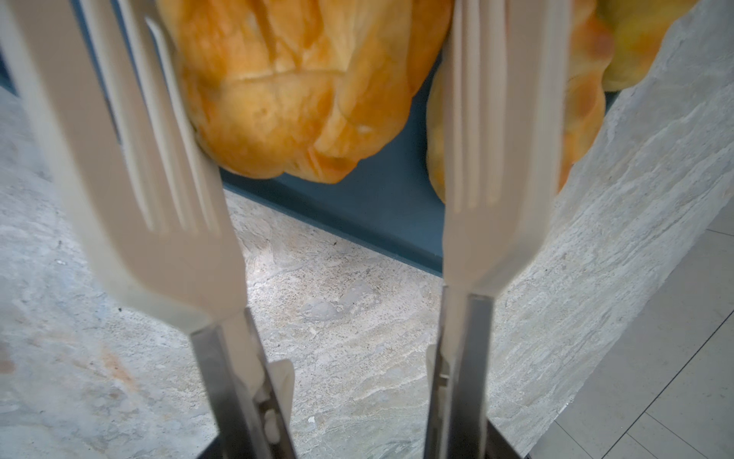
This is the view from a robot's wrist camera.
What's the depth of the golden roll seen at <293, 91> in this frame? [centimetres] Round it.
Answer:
The camera is 7 centimetres from the golden roll seen at <293, 91>.
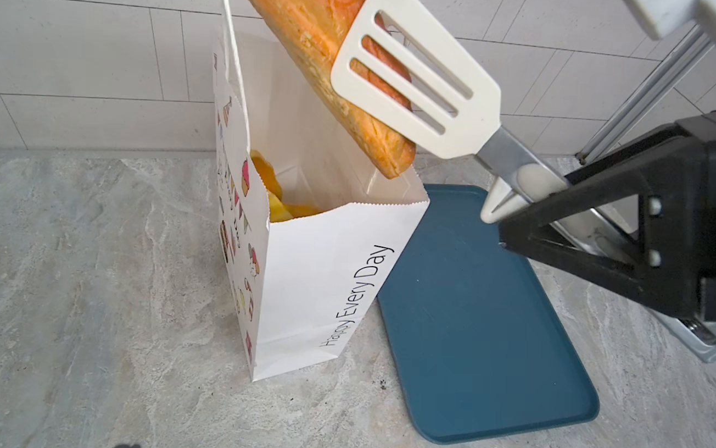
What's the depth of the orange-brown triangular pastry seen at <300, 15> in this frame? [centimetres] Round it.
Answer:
The camera is 19 centimetres from the orange-brown triangular pastry seen at <300, 15>.
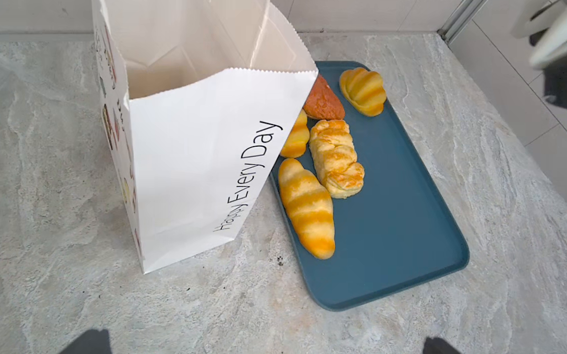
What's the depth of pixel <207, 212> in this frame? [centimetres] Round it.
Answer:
The camera is 31 centimetres from pixel <207, 212>.
